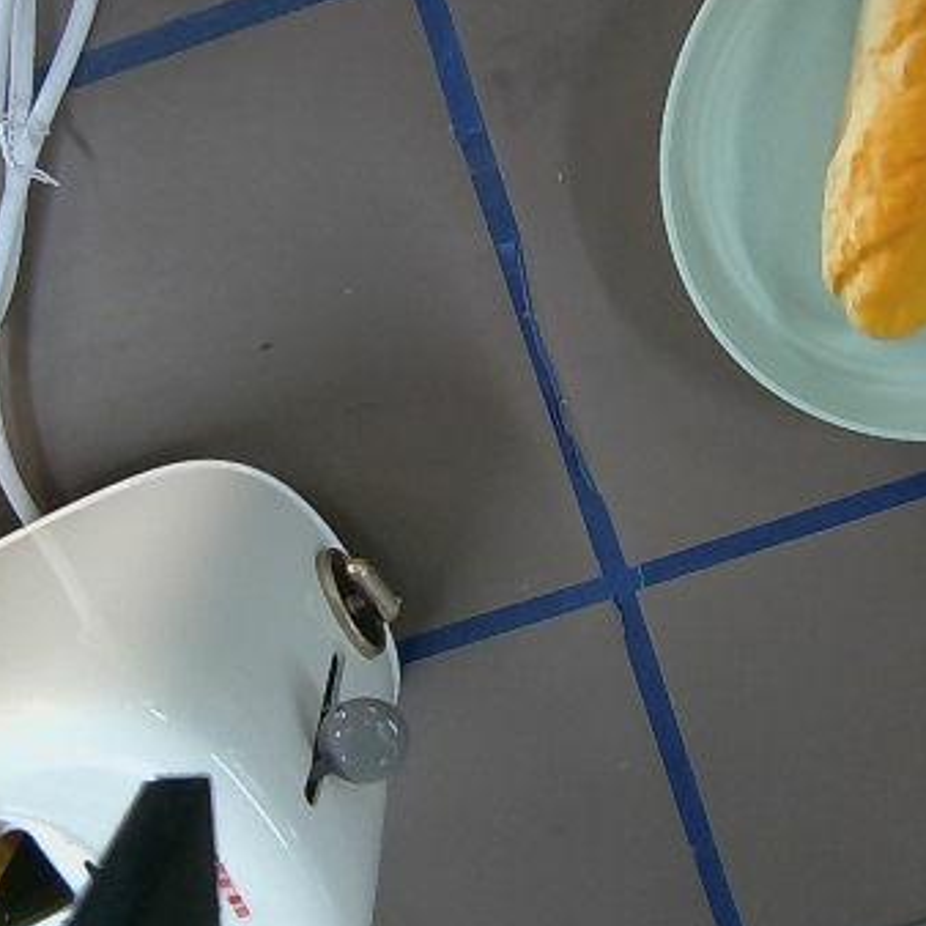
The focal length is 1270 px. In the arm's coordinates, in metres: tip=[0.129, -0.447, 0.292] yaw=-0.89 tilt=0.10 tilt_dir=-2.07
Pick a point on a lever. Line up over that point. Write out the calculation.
Lever: at (360, 738)
Going straight down, the gripper lands at: (499, 328)
Offset right in the picture ≈ -0.045 m
Offset up in the picture ≈ -0.084 m
Picture right, in the arm's axes = (cos(yaw), sin(yaw)) = (cos(-0.89), sin(-0.89)) = (0.629, -0.777)
Picture up, in the arm's axes = (-sin(yaw), cos(yaw)) = (0.777, 0.629)
Move = offset right × picture right + offset up × picture up = -0.045 × (0.629, -0.777) + (-0.084) × (0.777, 0.629) = (-0.094, -0.018) m
Goal = tip + move = (0.129, -0.447) + (-0.094, -0.018) = (0.035, -0.465) m
Distance to move = √((-0.094)² + (-0.018)²) = 0.096 m
Lined up before the move (within 0.02 m)? 0.096 ≥ 0.02, so no
